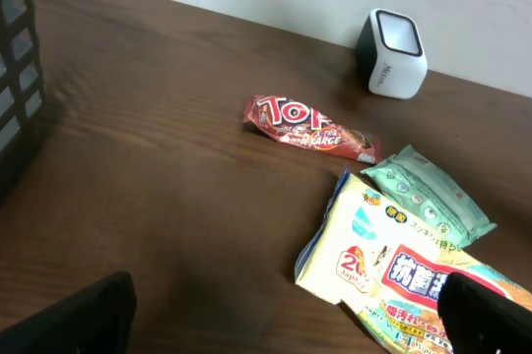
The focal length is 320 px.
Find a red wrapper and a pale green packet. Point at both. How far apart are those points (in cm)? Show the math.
Red wrapper: pixel (306, 128), depth ~ 33.5 cm
Pale green packet: pixel (429, 192), depth ~ 31.9 cm
Offset in the image plane ~ 13.8 cm
Depth offset = 33.5 - 31.9 = 1.6 cm
Straight-line distance = sqrt(offset in the image plane**2 + depth offset**2) = sqrt(13.8**2 + 1.6**2) = 13.9 cm
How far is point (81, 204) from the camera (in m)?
0.236
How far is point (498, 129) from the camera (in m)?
0.542
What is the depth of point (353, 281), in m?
0.225
